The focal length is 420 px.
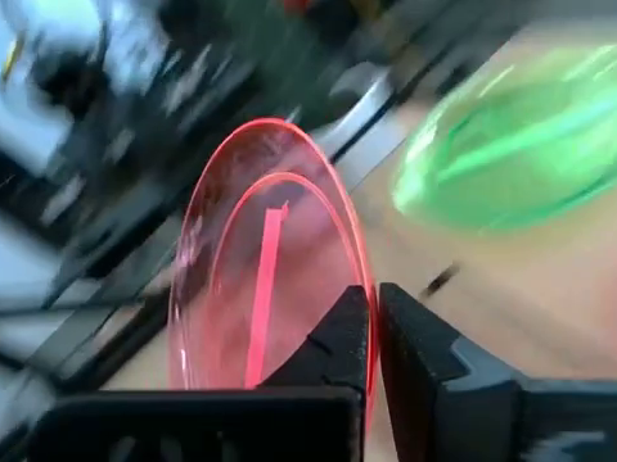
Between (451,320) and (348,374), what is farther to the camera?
(451,320)

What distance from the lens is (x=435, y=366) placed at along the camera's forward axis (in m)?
0.06

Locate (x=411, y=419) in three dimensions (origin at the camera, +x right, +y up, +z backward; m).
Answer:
(0.018, -0.033, -0.071)

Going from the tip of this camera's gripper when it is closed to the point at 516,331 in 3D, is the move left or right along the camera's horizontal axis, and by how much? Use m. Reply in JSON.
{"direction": "right", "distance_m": 0.151}

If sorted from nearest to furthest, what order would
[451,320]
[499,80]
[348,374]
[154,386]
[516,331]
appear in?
[348,374] → [499,80] → [516,331] → [451,320] → [154,386]

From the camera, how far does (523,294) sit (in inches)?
13.52

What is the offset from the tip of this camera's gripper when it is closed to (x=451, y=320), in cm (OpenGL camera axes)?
(11.3, -6.2, -26.2)

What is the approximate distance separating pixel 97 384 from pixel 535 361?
651 millimetres

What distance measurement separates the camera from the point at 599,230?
1.106ft

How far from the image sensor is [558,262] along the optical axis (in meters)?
0.34

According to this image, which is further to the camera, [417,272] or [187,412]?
[417,272]

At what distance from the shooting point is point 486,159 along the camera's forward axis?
0.835ft

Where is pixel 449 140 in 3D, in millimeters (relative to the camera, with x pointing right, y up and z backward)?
(99, 63, -286)

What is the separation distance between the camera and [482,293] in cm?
36.9

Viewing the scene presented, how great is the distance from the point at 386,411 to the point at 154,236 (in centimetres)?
76.5

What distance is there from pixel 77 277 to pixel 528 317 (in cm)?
91.4

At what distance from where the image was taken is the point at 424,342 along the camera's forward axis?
0.07 meters

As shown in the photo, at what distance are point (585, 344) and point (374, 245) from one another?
25.1cm

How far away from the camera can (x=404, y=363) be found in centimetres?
7.5

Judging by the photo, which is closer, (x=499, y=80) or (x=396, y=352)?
(x=396, y=352)

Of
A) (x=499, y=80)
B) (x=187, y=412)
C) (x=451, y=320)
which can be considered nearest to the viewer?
(x=187, y=412)

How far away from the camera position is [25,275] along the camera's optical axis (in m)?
3.08

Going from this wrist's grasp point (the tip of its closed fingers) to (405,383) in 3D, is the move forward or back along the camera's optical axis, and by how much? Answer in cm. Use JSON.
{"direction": "back", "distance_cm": 3.4}

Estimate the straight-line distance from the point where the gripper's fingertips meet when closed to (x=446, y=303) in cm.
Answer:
30.3

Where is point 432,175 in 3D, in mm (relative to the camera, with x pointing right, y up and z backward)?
(84, 38, -277)

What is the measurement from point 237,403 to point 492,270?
0.39 meters
